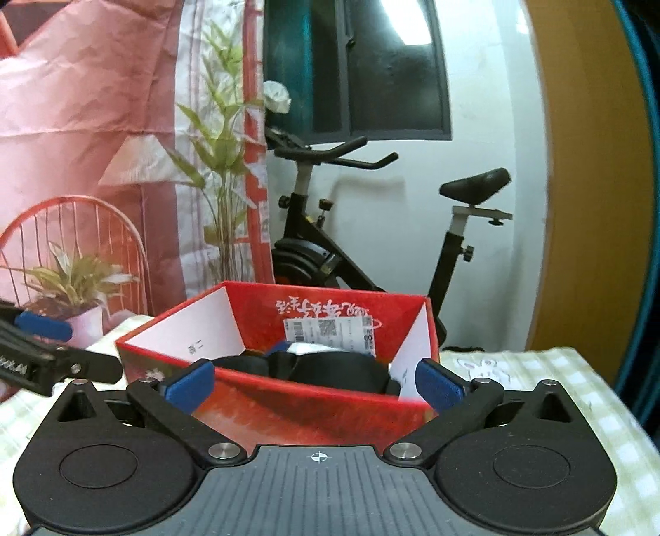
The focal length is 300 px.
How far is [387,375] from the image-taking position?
0.922ft

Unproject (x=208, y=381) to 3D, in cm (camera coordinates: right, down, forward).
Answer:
(-4.2, 3.7, 11.2)

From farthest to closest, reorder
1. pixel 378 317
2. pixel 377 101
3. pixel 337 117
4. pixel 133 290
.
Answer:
pixel 337 117 → pixel 377 101 → pixel 133 290 → pixel 378 317

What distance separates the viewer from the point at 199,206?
0.806m

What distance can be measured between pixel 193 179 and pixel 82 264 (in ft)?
1.269

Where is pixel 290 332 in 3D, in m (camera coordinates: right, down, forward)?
(-0.037, 0.066, 0.453)

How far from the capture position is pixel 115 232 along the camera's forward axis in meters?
0.585

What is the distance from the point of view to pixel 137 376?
0.266 metres

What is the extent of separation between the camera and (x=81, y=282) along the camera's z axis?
520 millimetres

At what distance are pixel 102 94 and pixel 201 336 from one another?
1.959 ft

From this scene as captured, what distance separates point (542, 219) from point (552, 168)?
23.9 centimetres

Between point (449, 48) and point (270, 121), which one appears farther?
point (270, 121)

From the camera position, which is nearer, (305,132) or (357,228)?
(357,228)

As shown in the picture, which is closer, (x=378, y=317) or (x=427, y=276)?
(x=378, y=317)

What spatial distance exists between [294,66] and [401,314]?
5.559ft

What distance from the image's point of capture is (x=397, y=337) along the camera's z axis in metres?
0.406

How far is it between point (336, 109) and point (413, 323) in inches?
54.33

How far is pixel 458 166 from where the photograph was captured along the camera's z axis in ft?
3.560

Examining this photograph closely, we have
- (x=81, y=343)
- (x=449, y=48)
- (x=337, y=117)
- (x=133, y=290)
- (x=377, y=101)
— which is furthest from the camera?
(x=337, y=117)

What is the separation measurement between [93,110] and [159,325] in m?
0.543

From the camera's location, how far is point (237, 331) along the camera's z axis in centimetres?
47.8

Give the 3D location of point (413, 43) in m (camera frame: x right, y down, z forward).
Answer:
(0.475, -1.188, 1.087)

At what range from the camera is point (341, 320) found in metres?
0.424
